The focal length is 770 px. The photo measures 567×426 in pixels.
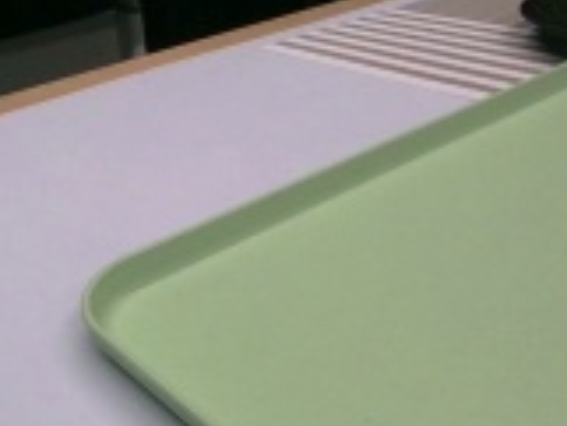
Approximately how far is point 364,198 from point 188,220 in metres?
0.079

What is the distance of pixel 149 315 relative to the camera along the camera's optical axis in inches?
10.81

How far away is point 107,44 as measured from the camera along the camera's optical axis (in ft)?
5.539

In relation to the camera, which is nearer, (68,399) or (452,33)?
(68,399)

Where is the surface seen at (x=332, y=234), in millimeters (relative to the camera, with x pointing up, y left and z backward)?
(-9, -19, -323)

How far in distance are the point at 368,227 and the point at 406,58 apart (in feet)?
0.833

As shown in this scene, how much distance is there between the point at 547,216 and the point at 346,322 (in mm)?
113

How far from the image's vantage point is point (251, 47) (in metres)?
0.601

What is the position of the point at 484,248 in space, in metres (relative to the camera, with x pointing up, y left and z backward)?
(-0.014, -0.076, -0.311)

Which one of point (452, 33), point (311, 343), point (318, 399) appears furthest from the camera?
point (452, 33)

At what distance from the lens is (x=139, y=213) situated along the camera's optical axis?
0.353m

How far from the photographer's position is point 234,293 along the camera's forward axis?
0.286m

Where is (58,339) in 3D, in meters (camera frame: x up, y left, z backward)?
(-0.046, 0.081, -0.266)

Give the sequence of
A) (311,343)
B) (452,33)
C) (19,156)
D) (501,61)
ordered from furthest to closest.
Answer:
(452,33) > (501,61) > (19,156) > (311,343)

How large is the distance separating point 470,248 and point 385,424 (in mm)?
107

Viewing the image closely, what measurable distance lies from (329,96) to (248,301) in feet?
0.765

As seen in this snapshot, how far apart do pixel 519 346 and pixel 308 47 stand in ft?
1.243

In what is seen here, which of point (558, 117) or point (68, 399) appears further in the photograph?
point (558, 117)

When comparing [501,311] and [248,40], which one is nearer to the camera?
[501,311]

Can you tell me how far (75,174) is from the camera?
0.397 m

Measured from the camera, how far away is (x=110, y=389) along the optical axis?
0.242 metres

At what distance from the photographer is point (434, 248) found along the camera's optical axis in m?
0.312

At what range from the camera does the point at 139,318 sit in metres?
0.273
